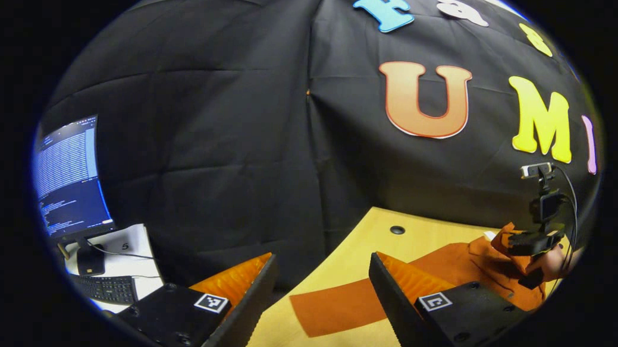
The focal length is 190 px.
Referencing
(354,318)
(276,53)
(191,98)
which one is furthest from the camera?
(276,53)

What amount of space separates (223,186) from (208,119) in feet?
0.829

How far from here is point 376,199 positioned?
716mm

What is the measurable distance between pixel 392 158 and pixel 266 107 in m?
0.468

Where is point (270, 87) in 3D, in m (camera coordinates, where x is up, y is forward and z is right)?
(0.343, 0.595, -0.139)

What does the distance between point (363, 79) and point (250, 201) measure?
2.056 ft

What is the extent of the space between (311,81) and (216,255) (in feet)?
2.741

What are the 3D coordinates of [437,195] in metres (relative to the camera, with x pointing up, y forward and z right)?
(-0.083, 0.539, 0.437)

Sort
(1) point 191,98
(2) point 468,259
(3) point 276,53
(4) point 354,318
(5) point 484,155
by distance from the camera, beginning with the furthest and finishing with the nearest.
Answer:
1. (3) point 276,53
2. (1) point 191,98
3. (5) point 484,155
4. (2) point 468,259
5. (4) point 354,318

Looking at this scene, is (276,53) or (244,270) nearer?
(244,270)

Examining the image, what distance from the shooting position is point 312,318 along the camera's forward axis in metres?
0.252

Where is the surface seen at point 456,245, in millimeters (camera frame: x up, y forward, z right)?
(-247, 409, 443)

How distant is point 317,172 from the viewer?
0.734 m

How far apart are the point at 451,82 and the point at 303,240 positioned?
0.874 metres

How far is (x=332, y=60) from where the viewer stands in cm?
60.0

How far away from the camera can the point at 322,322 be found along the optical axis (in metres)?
0.241

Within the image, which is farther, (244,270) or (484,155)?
(484,155)

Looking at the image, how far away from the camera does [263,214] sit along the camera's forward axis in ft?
2.188

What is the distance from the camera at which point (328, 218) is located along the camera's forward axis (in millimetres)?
780

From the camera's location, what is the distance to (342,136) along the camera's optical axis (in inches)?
26.58

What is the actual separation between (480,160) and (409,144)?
9.85 inches

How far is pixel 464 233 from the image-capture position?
0.463 metres
